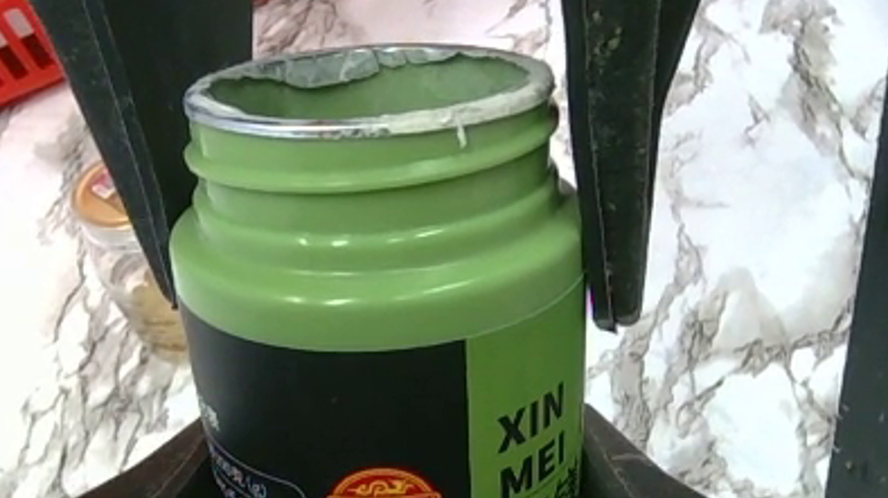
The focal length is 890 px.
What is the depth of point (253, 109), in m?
0.11
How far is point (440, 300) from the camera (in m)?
0.09
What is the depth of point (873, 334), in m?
0.39
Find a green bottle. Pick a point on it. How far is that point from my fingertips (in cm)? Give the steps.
Where the fingertips would meet: pixel (409, 426), depth: about 14.9 cm
Green bottle: pixel (379, 237), depth: about 8.5 cm
Ahead = object depth - fingertip depth = 8.5 - 14.9 = -6.4 cm
Right of the fingertips: about 0.0 cm
Down from the fingertips: about -2.6 cm
Total distance = sqrt(ahead^2 + right^2 + down^2) = sqrt((-6.4)^2 + 0.0^2 + (-2.6)^2) = 6.9 cm
